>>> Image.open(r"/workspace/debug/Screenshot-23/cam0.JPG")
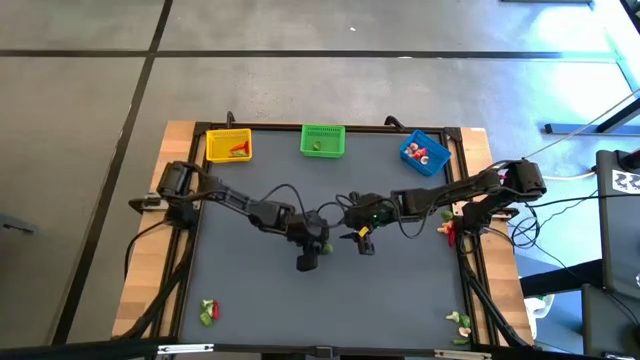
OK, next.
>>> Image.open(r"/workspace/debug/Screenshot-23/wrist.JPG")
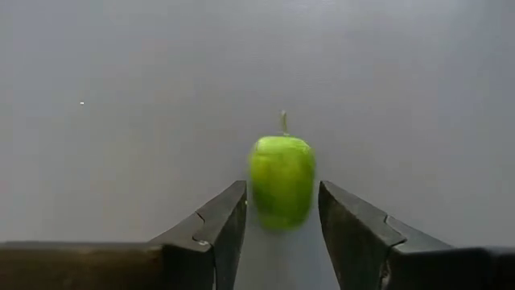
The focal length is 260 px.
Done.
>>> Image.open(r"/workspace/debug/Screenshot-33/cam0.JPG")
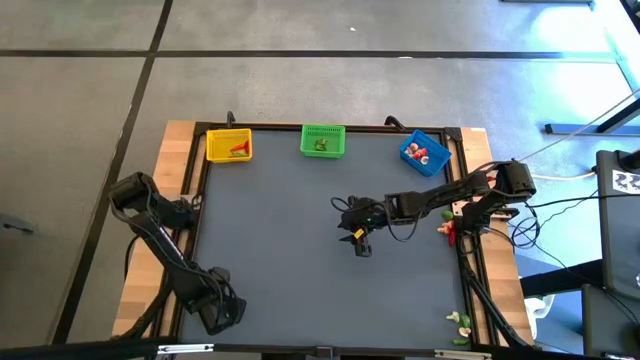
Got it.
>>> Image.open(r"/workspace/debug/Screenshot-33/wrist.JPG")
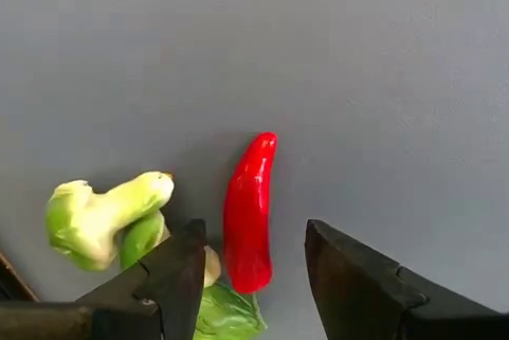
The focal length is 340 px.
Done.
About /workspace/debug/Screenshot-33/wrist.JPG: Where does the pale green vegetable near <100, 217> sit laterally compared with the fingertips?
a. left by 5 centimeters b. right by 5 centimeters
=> a
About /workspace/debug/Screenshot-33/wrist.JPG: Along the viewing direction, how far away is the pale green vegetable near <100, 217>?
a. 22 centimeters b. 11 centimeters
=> b
